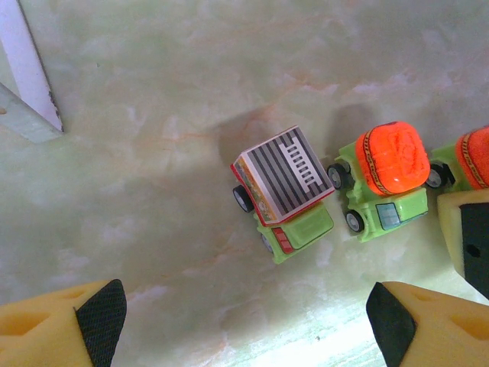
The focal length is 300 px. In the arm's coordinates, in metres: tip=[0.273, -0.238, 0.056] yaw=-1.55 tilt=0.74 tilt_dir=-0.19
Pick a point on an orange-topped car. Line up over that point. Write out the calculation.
Orange-topped car: at (385, 175)
Where the gripper would land: (230, 267)
Error right in the picture ≈ 0.058 m
Error up in the picture ≈ 0.038 m
Picture right, in the arm's axes = (cos(yaw), sin(yaw)) = (cos(-1.55), sin(-1.55)) = (0.021, -1.000)
Picture up, in the arm's axes = (-sin(yaw), cos(yaw)) = (1.000, 0.021)
Move = error right * picture right + error up * picture up = 0.058 * (0.021, -1.000) + 0.038 * (1.000, 0.021) = (0.039, -0.057) m
Goal = tip + move = (0.273, -0.238) + (0.039, -0.057) = (0.312, -0.295) m
Length of the move = sqrt(0.039^2 + (-0.057)^2) = 0.069 m
Already lined up (within 0.02 m)? 0.069 >= 0.02, so no
